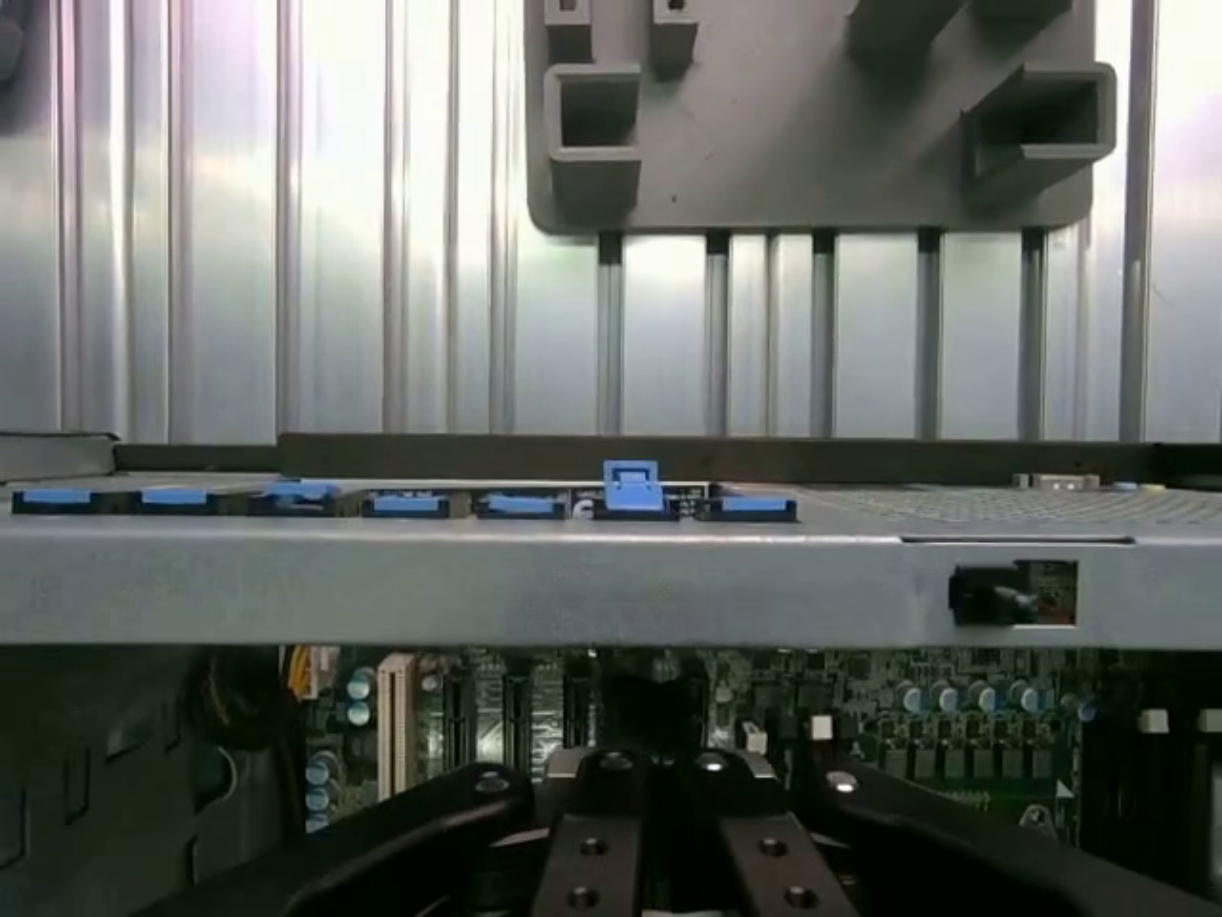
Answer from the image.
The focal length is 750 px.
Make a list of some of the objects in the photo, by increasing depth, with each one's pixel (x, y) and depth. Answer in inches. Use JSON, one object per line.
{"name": "blue plastic clip", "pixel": [67, 495], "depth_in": 5.1}
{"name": "blue plastic clip", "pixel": [151, 495], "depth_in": 5.2}
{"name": "blue plastic clip", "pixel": [730, 505], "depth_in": 5.2}
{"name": "blue plastic clip", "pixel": [384, 503], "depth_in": 5.2}
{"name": "blue plastic clip", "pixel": [495, 503], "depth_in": 5.3}
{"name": "blue plastic clip", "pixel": [277, 490], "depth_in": 5.3}
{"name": "blue plastic clip", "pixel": [631, 486], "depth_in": 5.7}
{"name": "gray plastic fixture", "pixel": [590, 111], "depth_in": 9.7}
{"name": "gray plastic fixture", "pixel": [1043, 125], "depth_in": 10.0}
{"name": "green circuit board", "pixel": [999, 732], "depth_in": 10.3}
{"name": "gray plastic fixture", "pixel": [671, 52], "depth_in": 10.4}

